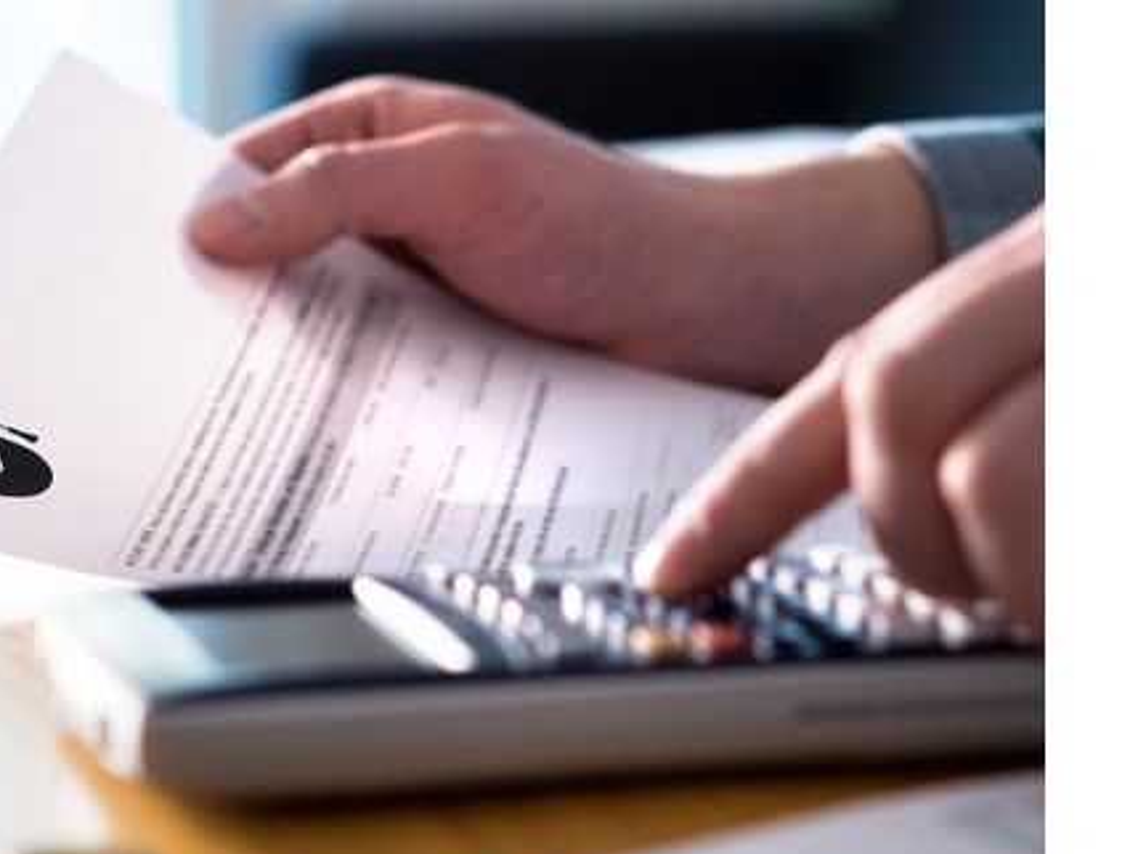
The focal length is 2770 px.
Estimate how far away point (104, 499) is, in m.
0.547
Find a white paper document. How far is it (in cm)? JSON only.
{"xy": [232, 391], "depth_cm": 60.2}
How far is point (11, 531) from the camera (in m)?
0.531
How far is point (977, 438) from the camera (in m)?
0.405
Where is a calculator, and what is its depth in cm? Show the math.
Position in the image: (537, 674)
Edges: (51, 690), (1038, 667)
Apparent size = √((1038 − 51)² + (690 − 667)²) = 987 px
True size ≈ 14.2 cm
Depth = focal length × true size ÷ apparent size = 2770 × 14.2 ÷ 987 = 39.9 cm
